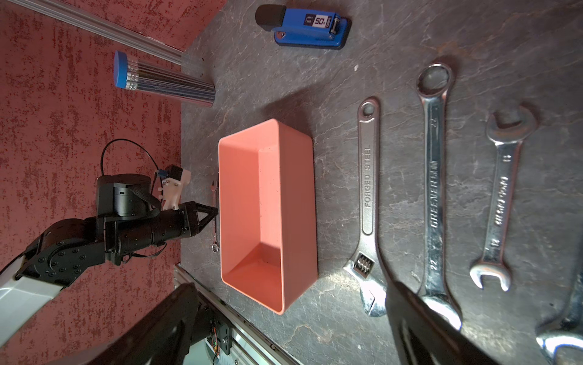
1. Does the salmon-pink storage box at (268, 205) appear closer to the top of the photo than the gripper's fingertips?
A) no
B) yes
B
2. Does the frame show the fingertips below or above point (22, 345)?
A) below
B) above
B
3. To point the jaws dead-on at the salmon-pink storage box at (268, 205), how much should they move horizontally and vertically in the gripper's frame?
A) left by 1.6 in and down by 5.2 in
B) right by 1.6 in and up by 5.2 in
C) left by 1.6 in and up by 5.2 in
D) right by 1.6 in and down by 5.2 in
A
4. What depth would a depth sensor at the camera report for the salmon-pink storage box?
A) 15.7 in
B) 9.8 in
A
